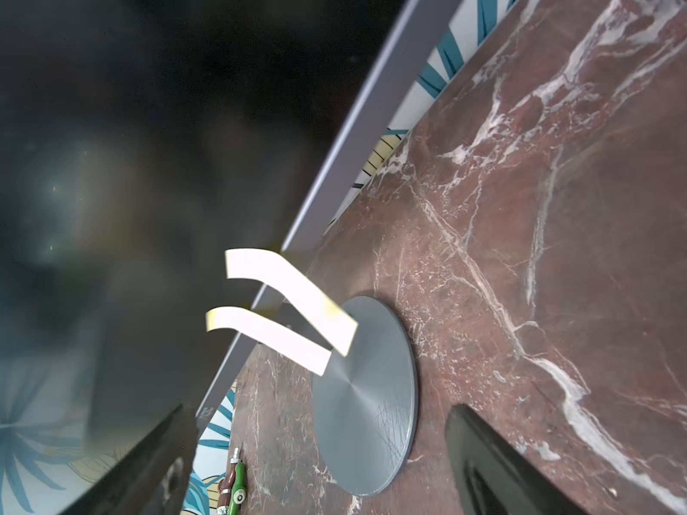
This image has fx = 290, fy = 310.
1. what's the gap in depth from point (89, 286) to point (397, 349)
About 17 cm further away.
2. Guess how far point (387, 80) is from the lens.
Close to 10 cm.
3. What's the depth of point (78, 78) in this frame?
Point (78, 78) sits about 8 cm away.
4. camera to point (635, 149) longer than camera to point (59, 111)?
yep
